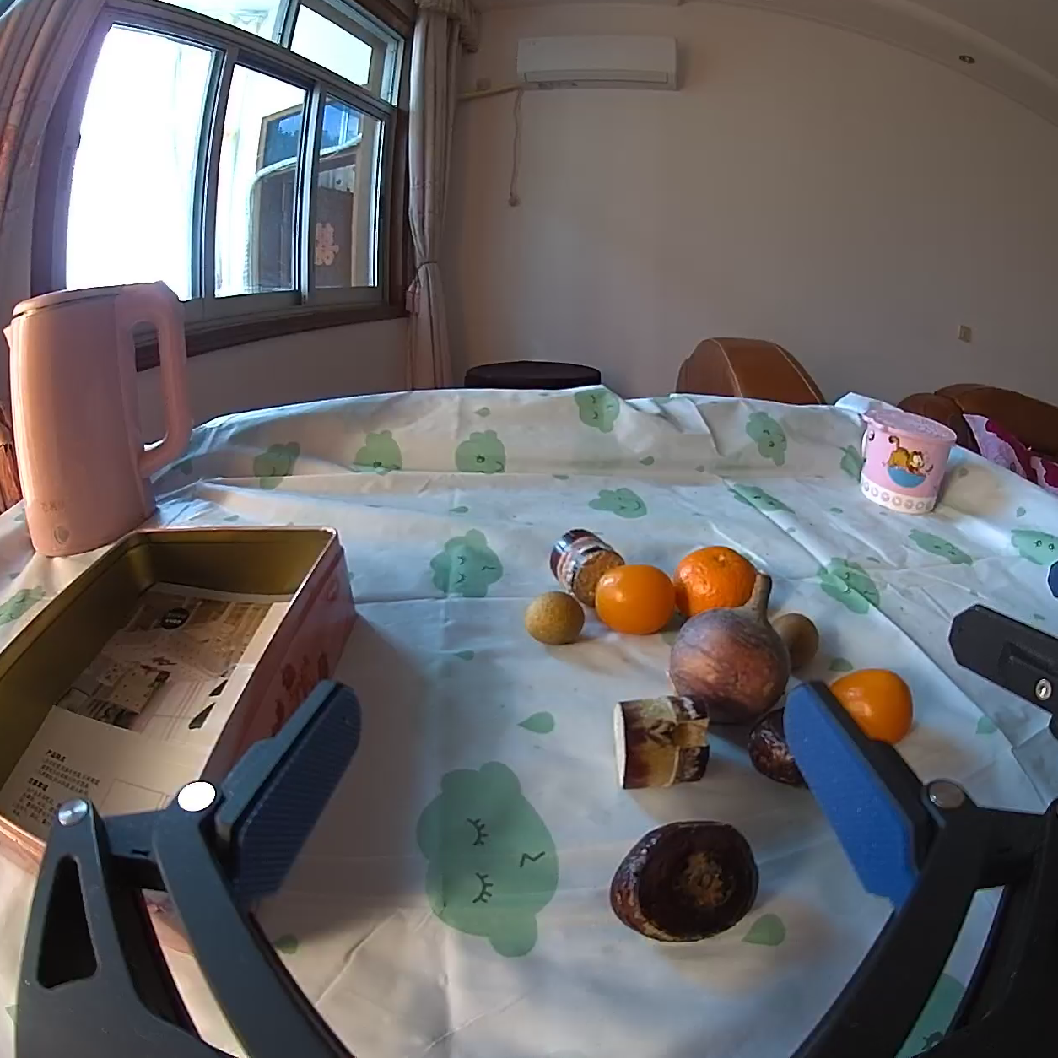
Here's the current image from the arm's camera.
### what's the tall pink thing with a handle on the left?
It's a pink electric kettle.

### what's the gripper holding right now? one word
Nothing

### Which would the camera see as farther away: the small round tan fruit at pixel (554,618) or the large brown pear-shaped fruit at pixel (730,666)?
The small round tan fruit

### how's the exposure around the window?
Overexposed, blown out

### How far are the pink lidded cup at pixel (907,460) and the open pink tin at pixel (308,620) from each other (cm)?
Roughly 48.8 centimetres

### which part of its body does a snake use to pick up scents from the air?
A snake picks up scents with its tongue.

